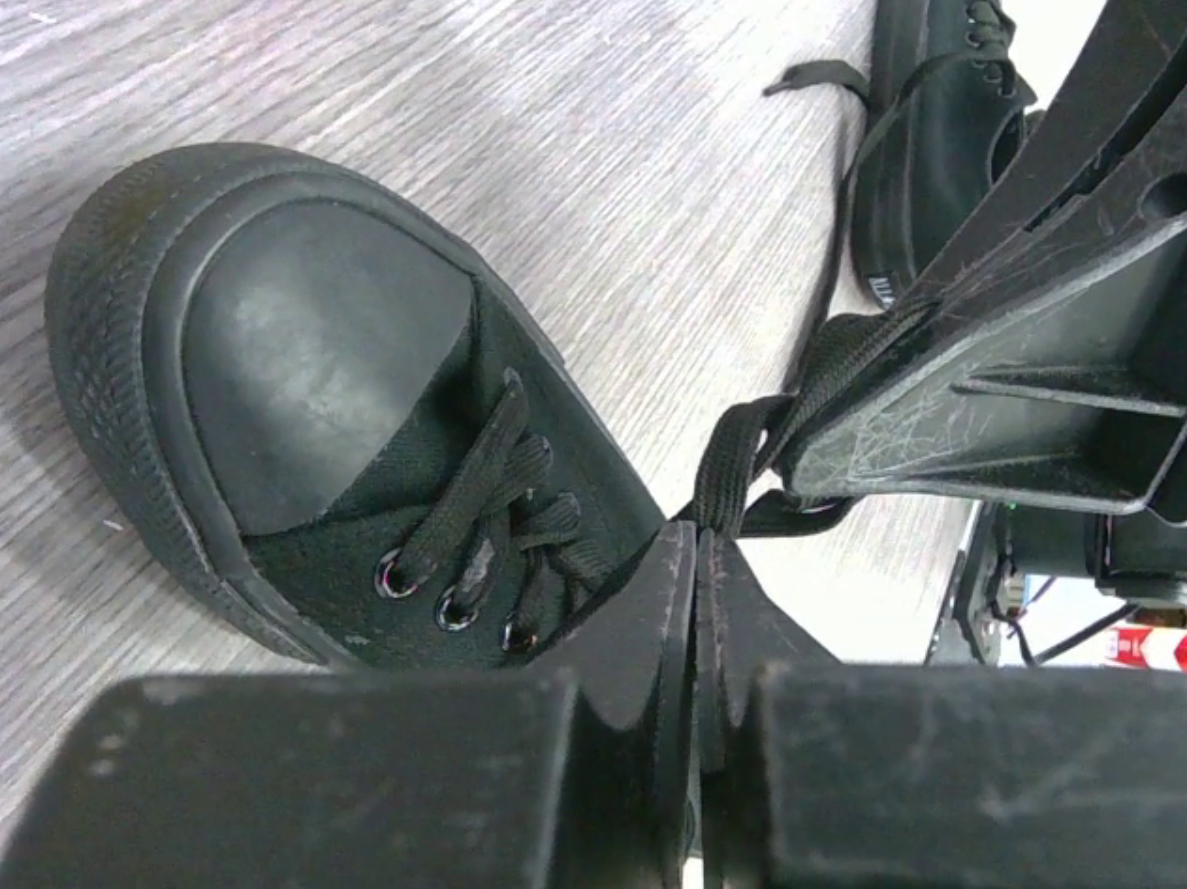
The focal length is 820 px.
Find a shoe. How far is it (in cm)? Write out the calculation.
Position in the image: (375, 485)
Edges: (160, 563), (485, 266)
Size in the image = sqrt((485 - 160)**2 + (563 - 266)**2) = 440 px
Real size ~ 8.0 cm
Depth = focal length * real size / size in the image = 820 * 8.0 / 440 = 14.9 cm
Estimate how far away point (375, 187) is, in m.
0.146
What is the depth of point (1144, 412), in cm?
16.3
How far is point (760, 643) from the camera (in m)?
0.089
